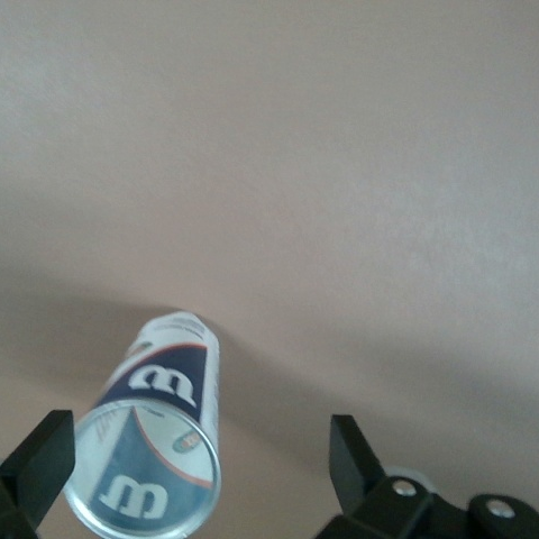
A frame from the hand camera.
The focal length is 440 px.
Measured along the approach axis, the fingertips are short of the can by 6.5 cm.
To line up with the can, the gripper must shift left.
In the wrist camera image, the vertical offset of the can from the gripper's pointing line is 5.5 cm down.
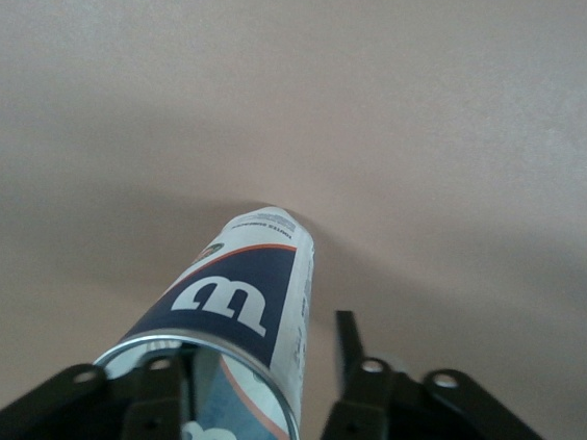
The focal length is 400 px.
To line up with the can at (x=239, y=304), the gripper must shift left.
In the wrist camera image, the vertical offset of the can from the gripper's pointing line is 1.9 cm up.
